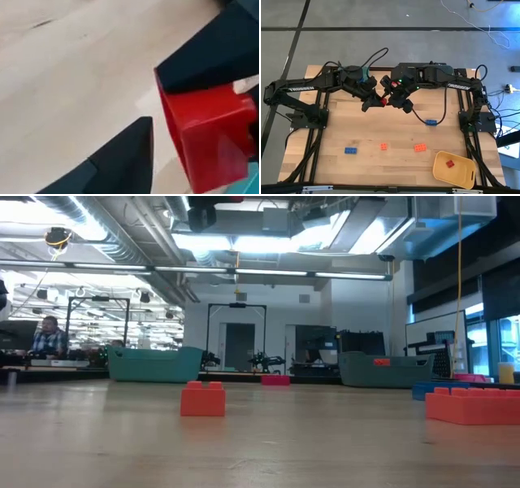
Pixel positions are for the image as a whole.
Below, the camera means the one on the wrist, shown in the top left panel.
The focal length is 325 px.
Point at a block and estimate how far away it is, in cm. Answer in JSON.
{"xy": [208, 136], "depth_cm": 10.0}
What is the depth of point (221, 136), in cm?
10.1
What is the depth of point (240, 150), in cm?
10.6
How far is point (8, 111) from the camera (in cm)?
35.2
